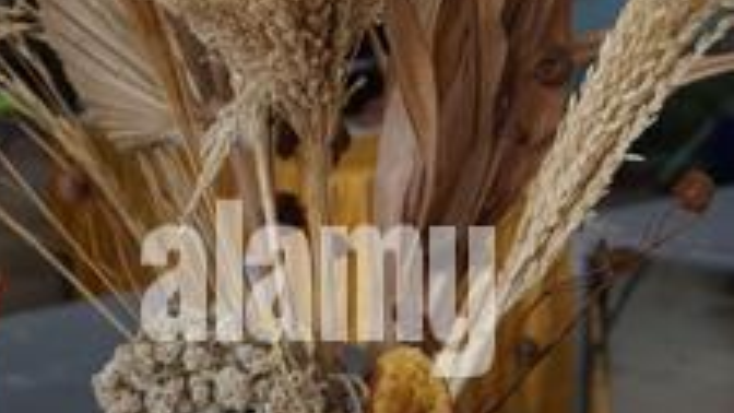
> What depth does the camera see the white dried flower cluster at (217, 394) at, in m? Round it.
That's 0.82 meters.
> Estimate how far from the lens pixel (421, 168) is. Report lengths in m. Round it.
The depth is 0.82 meters.
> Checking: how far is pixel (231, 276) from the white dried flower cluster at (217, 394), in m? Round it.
My estimate is 0.05 meters.
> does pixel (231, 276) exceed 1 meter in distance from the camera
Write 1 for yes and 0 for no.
0
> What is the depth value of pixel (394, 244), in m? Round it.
Its depth is about 0.82 meters.
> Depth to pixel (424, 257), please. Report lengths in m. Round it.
It's 0.83 meters away.
